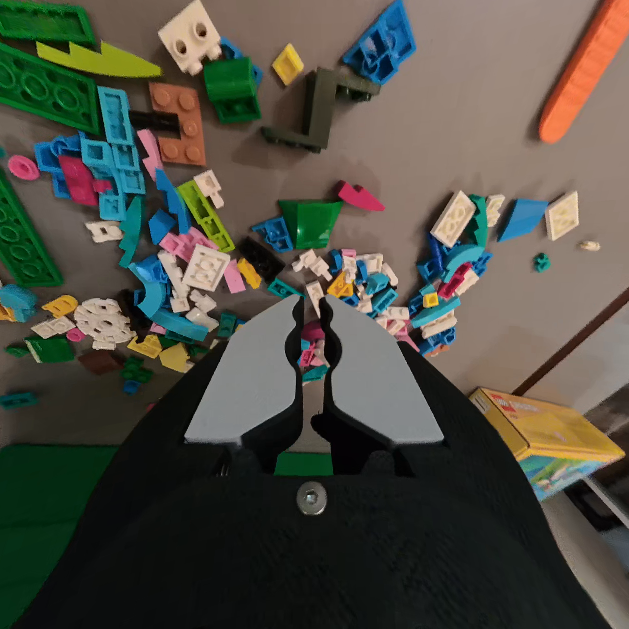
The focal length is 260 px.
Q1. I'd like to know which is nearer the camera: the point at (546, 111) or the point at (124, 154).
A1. The closer one is the point at (124, 154).

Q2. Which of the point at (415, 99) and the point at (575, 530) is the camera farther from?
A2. The point at (575, 530) is more distant.

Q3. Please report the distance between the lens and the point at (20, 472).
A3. About 0.168 meters.

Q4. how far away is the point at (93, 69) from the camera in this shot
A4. About 0.083 meters from the camera.

